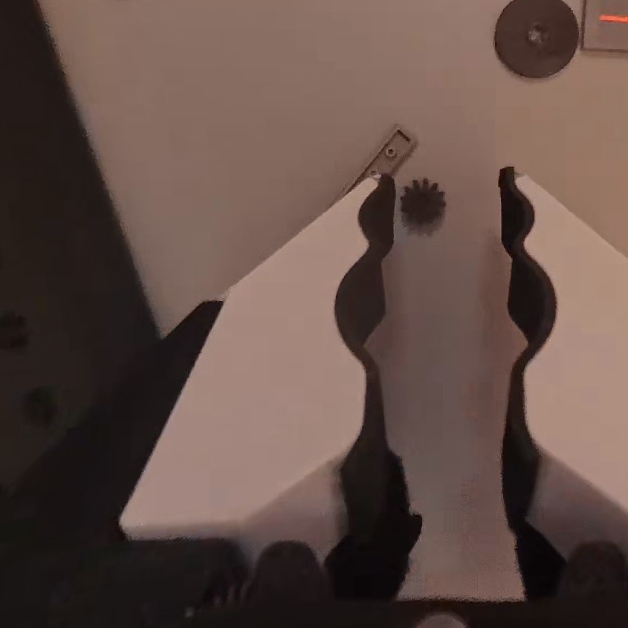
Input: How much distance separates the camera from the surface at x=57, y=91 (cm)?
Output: 18.7
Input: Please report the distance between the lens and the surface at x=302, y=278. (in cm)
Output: 10.0
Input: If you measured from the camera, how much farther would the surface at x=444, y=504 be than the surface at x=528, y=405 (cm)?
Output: 11.6
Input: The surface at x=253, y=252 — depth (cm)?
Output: 18.9
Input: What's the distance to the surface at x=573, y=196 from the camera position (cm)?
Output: 16.2
